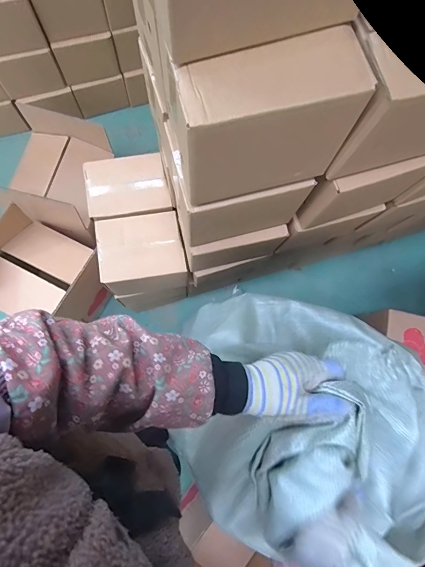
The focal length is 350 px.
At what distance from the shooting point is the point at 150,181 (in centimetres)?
86.3

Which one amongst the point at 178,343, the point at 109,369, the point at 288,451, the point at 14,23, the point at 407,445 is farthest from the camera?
the point at 14,23

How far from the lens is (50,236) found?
1.170 meters

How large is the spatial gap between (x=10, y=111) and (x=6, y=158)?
0.187 metres

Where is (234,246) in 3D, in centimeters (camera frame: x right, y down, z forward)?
(4.4, -7.4, 69.3)

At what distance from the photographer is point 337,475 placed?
396mm

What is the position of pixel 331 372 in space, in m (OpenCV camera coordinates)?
(0.130, 0.097, 0.379)

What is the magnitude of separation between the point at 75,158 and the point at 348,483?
1157 mm

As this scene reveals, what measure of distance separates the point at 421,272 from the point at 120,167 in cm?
121.0

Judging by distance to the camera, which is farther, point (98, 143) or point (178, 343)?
point (98, 143)

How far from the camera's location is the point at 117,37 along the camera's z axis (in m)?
1.185

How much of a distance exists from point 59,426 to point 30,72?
1.385 meters

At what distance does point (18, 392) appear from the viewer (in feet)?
0.806

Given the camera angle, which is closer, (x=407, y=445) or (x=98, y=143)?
(x=407, y=445)

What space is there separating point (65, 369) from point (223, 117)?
268mm

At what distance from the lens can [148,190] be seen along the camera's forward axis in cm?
86.7

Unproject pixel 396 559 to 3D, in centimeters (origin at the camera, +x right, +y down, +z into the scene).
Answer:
(25.4, 38.1, 47.9)

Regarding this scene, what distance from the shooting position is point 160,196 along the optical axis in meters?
0.866

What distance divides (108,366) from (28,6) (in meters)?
1.256

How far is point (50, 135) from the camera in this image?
115.2 cm

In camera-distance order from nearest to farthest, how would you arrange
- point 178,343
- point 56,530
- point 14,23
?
point 56,530 < point 178,343 < point 14,23

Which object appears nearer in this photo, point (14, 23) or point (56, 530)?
point (56, 530)

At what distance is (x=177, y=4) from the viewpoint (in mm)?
287
